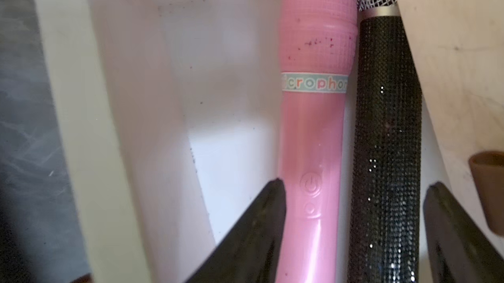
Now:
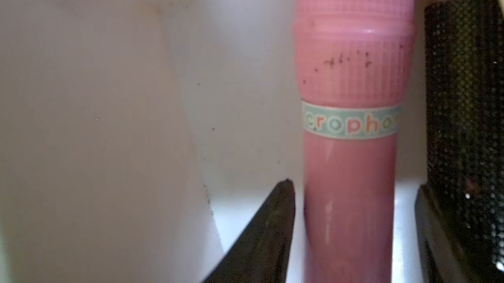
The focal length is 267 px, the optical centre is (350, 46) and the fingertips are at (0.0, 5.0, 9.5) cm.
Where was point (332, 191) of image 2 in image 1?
[304, 126]
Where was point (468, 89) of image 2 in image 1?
[384, 68]
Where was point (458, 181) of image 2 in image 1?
[378, 123]
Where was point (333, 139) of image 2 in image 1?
[307, 93]
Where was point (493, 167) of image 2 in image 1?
[399, 114]
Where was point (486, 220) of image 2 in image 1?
[395, 145]
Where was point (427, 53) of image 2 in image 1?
[361, 47]
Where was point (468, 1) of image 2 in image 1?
[387, 18]
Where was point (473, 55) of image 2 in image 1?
[388, 49]
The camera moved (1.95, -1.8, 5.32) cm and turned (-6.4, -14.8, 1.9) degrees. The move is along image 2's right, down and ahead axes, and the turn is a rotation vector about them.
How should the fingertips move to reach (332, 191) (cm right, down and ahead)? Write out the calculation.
In image 1: (304, 126)
Lens distortion: small
Without the rotation = (304, 126) rotated by (6.4, 14.8, -1.9) degrees = (376, 94)
Parallax in y = 94 − 191 = -97 px
Pixels from centre = 94 − 46 = 48 px
Depth = (focal length × move down − pixels from centre × move ahead) ÷ parallax = (267 × (-1.8) − 48 × 5.32) ÷ (-97) = (-480.6 − 255.36) ÷ (-97) = -735.96 ÷ (-97) = 7.6 cm
Right of the camera ≈ -0.5 cm
Down from the camera ≈ 3.9 cm
Offset = (right, down, depth) − fingertips = (-0.5, 3.9, 7.6) − (0.0, 5.0, 9.5) = (-0.5, -1.1, -1.9) cm
Between the fingers? no
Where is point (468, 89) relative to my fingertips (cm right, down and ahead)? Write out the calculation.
In image 1: (384, 68)
Lens distortion: small
Without the rotation = (384, 68) rotated by (6.4, 14.8, -1.9) degrees = (458, 36)
Parallax in y = 36 − 89 = -53 px
Pixels from centre = 36 − 46 = -10 px
Depth = (focal length × move down − pixels from centre × move ahead) ÷ parallax = (267 × (-1.8) − (-10) × 5.32) ÷ (-53) = (-480.6 − (-53.2)) ÷ (-53) = -427.4 ÷ (-53) = 8.1 cm
Right of the camera = (x − centre x) × depth ÷ focal length = (468 − 350) × 8.1 ÷ 267 = 3.6 cm
Down from the camera = (y − centre y) × depth ÷ focal length = (89 − 46) × 8.1 ÷ 267 = 1.3 cm
Offset = (right, down, depth) − fingertips = (3.6, 1.3, 8.1) − (0.0, 5.0, 9.5) = (3.6, -3.7, -1.4) cm
Between the fingers? no
